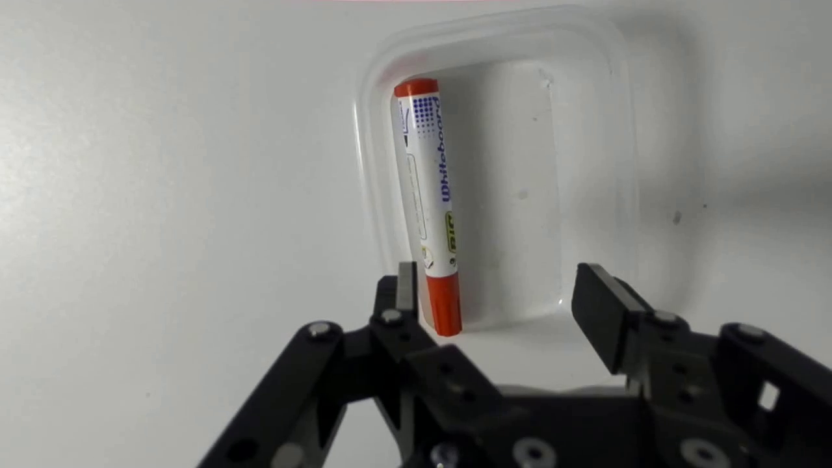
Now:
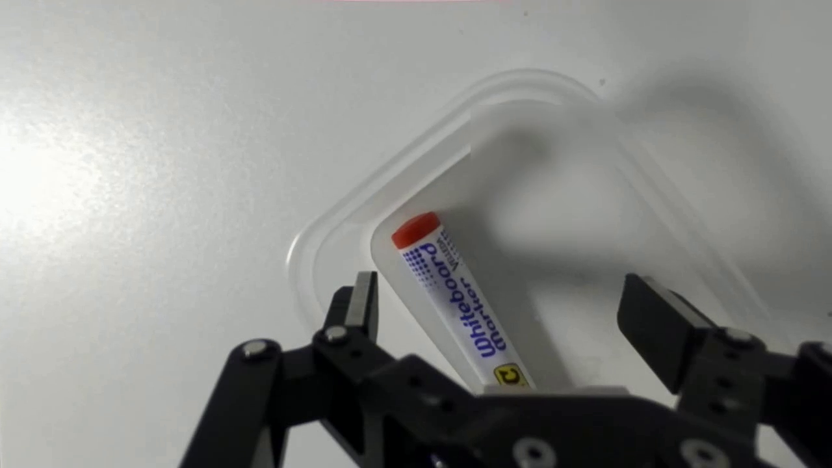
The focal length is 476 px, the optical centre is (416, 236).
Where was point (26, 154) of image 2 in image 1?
out of view
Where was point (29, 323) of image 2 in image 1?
out of view
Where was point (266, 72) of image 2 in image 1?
[174, 42]
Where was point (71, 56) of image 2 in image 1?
out of view
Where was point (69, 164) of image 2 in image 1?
out of view
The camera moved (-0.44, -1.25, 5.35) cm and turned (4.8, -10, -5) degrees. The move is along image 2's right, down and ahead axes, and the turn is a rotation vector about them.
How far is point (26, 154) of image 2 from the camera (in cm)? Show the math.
Same point in image 1: out of view, so can't triangulate
Depth ≈ 20.5 cm
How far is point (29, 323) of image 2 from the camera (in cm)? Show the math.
Same point in image 1: out of view, so can't triangulate
Depth ≈ 22.2 cm
